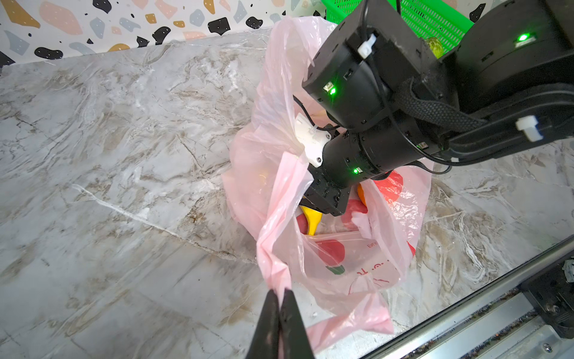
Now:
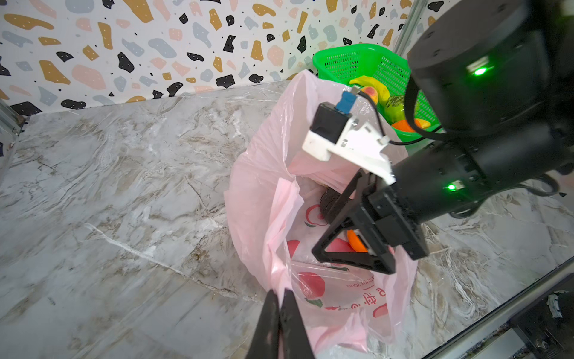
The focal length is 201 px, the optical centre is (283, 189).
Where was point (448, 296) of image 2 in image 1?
[458, 261]
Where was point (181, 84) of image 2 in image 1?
[168, 29]
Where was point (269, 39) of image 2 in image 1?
out of view
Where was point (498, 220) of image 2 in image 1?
[519, 183]
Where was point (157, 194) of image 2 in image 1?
[148, 153]
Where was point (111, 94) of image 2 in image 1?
[90, 41]
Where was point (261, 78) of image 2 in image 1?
[260, 22]
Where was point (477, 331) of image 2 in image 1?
[484, 295]
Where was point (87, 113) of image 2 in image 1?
[64, 64]
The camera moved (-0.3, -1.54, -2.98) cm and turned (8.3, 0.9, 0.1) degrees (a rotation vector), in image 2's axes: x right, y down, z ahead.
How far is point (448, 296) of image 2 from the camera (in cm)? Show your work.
Match in image 1: (458, 261)
Lens distortion: small, but non-square pixels can throw off triangulation
Depth ≈ 33.1 cm
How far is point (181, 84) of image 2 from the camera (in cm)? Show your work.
Match in image 1: (168, 29)
Lens distortion: small, but non-square pixels can throw off triangulation
Depth ≈ 59.4 cm
